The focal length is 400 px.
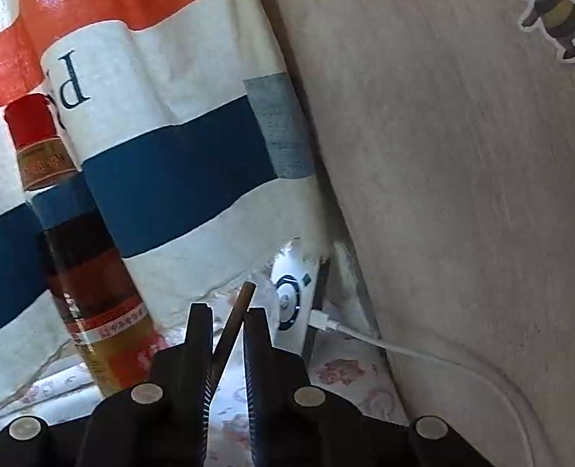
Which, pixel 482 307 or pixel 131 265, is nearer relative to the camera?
pixel 482 307

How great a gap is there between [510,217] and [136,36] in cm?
24.0

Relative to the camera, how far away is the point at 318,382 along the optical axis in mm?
263

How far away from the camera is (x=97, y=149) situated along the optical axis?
0.684ft

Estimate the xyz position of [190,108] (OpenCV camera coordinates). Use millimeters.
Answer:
(-65, -86, 258)

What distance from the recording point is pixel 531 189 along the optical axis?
0.136 metres

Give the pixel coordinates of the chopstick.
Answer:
(226, 348)

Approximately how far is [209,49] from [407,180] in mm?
155

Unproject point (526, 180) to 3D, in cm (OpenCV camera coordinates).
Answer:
(9.6, -2.0, 13.7)

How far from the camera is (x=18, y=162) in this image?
0.219m

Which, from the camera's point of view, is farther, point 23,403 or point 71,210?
point 23,403

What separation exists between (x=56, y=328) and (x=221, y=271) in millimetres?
130

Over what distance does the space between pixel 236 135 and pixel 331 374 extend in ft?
0.595

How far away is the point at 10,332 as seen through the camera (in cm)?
20.8

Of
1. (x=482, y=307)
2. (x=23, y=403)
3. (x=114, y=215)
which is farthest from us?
(x=23, y=403)

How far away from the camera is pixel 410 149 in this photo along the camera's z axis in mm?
186

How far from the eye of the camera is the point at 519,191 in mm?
142

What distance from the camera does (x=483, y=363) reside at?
0.191 meters
